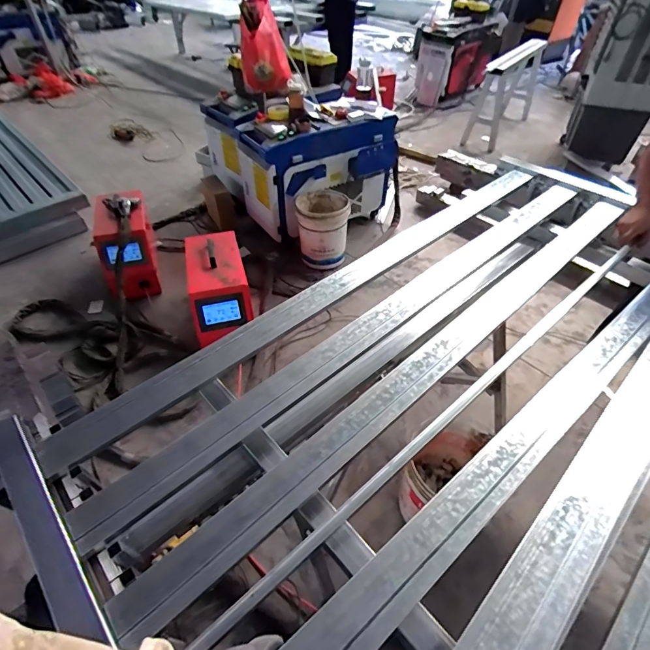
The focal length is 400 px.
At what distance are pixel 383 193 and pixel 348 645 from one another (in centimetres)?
260.8

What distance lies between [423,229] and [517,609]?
3.213 ft

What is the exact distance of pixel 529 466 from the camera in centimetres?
69.5

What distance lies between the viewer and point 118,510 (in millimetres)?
650

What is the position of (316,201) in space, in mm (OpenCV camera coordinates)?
(-53, -742, 2407)

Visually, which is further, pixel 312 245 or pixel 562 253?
pixel 312 245

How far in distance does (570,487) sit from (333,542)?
0.408 m

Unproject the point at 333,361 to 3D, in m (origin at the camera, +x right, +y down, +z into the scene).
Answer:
(0.018, 0.078, 0.858)

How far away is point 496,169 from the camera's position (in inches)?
60.89

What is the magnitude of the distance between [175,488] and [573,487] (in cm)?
63.8

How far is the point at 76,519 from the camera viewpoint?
0.642 meters

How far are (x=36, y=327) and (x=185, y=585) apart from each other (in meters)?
2.278

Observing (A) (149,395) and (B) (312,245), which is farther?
(B) (312,245)

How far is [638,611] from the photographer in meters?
0.556

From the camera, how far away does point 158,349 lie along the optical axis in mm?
2033

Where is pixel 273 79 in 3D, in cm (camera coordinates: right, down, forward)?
(-27.8, -131.5, 213.6)

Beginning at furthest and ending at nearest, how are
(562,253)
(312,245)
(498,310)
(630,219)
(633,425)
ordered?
(312,245)
(630,219)
(562,253)
(498,310)
(633,425)

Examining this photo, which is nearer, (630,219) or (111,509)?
(111,509)

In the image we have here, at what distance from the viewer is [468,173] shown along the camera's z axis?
1.611m

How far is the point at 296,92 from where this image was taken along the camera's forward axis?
2129mm

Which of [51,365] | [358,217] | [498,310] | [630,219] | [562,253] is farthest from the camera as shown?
[358,217]

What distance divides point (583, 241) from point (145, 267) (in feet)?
6.968

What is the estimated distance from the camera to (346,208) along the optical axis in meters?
2.241
